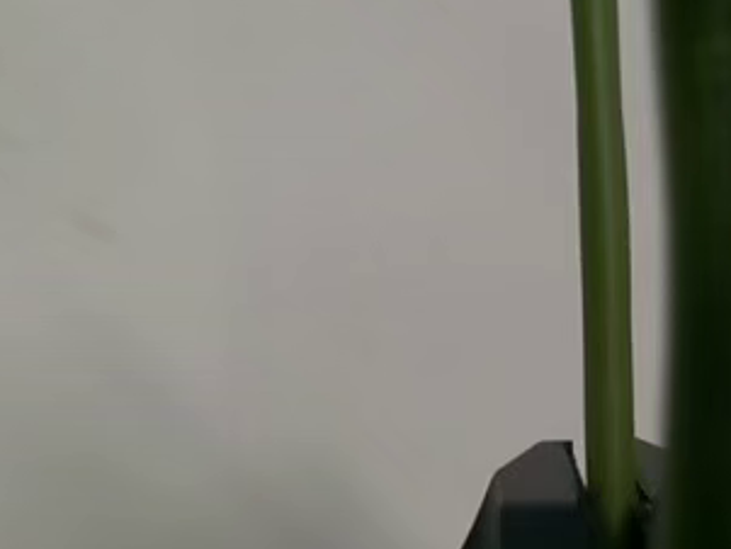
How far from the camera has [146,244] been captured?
17.5 centimetres

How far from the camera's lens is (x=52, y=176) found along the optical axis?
0.17m

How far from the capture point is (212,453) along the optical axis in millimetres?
167

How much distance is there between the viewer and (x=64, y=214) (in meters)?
0.17

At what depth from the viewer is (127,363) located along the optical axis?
0.544 feet

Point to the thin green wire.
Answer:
[593,163]
